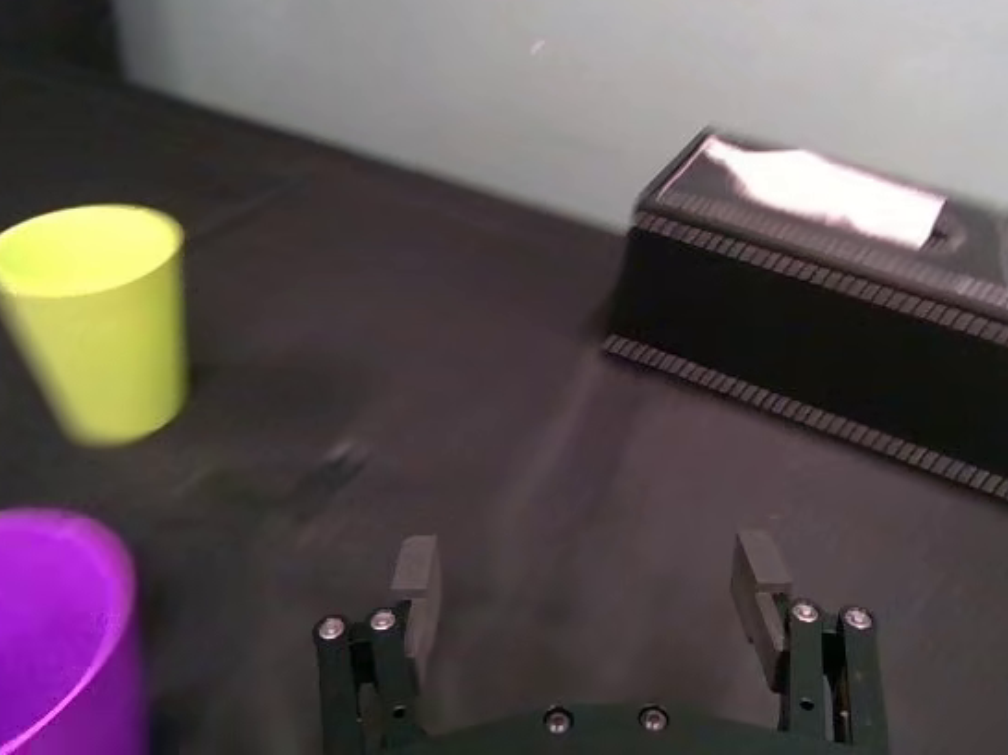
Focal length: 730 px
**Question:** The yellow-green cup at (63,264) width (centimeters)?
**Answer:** My estimate is 6.7 centimeters.

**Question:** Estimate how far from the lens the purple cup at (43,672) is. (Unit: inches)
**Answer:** 7.7 inches or so.

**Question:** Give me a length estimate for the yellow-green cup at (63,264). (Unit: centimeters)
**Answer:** My estimate is 9.6 centimeters.

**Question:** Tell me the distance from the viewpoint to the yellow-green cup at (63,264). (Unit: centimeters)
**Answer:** About 29.1 centimeters.

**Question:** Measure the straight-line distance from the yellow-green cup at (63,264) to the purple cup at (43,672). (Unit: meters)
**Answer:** 0.162 meters or so.

